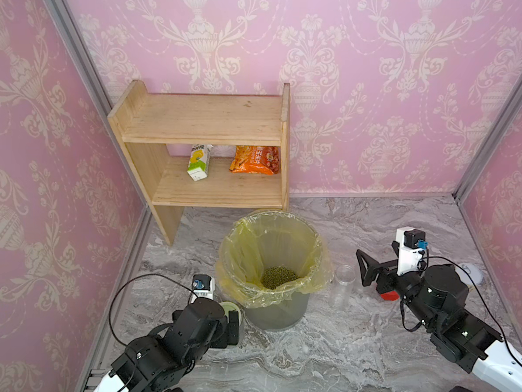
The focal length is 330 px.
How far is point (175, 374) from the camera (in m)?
0.496
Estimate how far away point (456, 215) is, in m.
1.177
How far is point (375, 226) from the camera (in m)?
1.144
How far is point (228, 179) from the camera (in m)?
0.979
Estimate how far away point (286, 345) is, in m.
0.879
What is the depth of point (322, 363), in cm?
85.0
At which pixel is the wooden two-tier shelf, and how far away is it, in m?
(163, 180), 0.979 m
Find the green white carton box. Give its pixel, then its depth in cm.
(198, 168), 94.2 cm
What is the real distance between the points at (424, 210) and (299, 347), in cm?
68.7
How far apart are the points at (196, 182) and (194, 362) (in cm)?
56.7
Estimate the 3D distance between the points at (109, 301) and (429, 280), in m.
0.938
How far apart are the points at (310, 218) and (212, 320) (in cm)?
69.2
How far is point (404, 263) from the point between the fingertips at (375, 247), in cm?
11.0
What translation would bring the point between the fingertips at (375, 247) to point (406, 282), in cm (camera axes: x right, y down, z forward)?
3.3, 6.1, -10.2
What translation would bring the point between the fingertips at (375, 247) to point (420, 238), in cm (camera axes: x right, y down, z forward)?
4.7, -2.5, -13.2
